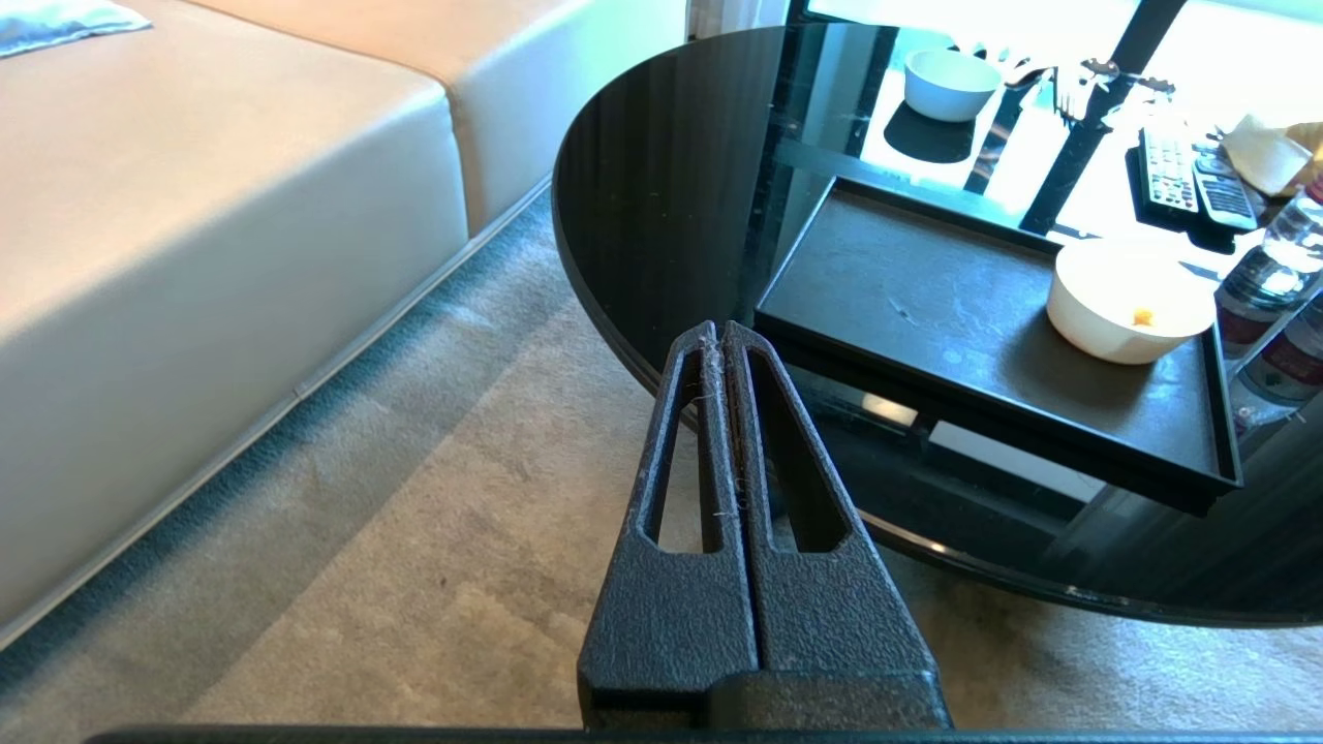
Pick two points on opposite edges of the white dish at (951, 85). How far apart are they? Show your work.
Actual size ≈ 11.8 cm
Endpoints: (904, 85), (1000, 85)
Size in the image = 1000 - 904 = 96 px
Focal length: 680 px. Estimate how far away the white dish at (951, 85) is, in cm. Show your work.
Distance from the camera = focal length × actual size / size in the image = 680 × 11.8 / 96 = 83.6 cm
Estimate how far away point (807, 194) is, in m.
0.70
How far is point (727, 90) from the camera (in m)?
0.84
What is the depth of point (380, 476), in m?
0.95
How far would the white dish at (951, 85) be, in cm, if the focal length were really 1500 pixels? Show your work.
Distance from the camera = focal length × actual size / size in the image = 1500 × 11.8 / 96 = 184.4 cm
